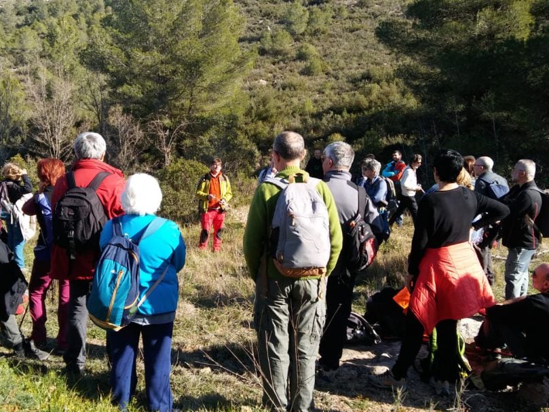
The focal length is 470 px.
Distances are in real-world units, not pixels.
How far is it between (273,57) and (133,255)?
35.2 m

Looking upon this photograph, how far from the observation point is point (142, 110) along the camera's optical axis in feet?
66.1

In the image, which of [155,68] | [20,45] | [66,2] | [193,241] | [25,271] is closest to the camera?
[25,271]

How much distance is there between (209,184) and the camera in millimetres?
7616

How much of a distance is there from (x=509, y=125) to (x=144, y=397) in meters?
14.5

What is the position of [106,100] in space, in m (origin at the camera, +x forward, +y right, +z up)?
(20.89, -7.70, 4.81)

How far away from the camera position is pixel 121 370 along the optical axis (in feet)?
9.65

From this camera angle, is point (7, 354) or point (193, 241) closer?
point (7, 354)

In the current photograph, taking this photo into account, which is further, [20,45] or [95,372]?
[20,45]

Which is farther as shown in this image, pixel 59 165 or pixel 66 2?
pixel 66 2

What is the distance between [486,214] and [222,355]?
8.29 feet

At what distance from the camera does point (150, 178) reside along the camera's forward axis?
2887 millimetres

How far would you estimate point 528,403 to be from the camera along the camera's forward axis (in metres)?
3.47

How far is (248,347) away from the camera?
427cm

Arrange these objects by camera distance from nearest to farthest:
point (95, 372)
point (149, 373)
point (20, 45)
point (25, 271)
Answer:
point (149, 373), point (95, 372), point (25, 271), point (20, 45)

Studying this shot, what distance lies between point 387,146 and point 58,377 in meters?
17.7

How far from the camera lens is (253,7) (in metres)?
50.4

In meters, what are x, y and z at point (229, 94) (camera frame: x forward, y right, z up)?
(20.55, -2.02, 4.92)

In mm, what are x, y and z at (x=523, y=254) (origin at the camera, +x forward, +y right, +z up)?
(4929, 2517, -489)

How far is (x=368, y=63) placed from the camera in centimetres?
3187

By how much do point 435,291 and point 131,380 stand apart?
226 centimetres

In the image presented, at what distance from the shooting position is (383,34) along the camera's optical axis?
1748 centimetres

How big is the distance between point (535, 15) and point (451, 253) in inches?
546
